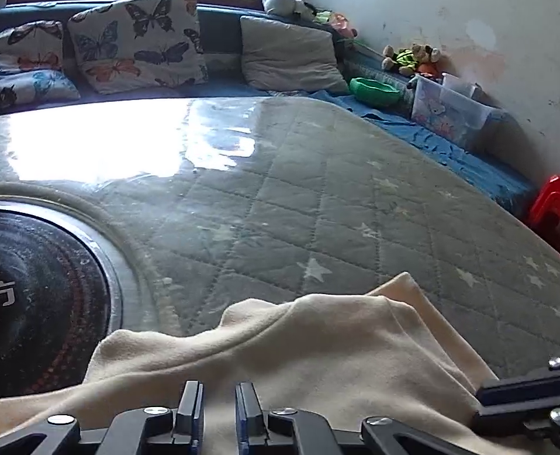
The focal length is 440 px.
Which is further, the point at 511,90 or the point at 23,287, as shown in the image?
the point at 511,90

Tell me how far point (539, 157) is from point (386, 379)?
2.141m

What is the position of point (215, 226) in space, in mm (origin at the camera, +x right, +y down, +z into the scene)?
(-49, -1, 327)

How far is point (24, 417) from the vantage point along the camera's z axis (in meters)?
0.148

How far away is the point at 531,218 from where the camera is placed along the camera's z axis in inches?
64.97

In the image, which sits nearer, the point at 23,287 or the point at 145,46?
the point at 23,287

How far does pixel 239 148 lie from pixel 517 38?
6.768ft

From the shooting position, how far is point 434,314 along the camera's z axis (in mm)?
263

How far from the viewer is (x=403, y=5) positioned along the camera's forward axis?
7.691 ft

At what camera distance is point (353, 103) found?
2.145 m

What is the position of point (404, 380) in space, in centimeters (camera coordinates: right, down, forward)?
(6.5, 7.4, 20.2)

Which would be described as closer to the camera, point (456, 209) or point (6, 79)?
point (456, 209)

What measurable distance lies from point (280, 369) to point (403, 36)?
8.721 ft

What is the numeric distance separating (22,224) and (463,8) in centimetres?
246.6

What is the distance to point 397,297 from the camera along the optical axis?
27.6 cm

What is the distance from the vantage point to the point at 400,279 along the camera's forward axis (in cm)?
28.4

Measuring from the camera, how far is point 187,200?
351 mm

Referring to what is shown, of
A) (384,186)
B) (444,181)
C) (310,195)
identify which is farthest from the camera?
(444,181)

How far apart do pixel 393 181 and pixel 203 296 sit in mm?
317

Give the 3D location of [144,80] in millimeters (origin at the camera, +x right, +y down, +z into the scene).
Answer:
(-579, -670, 1795)

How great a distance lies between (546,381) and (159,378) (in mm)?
188

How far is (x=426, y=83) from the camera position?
2051 millimetres

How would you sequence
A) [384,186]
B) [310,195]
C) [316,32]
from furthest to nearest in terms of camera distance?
[316,32] → [384,186] → [310,195]
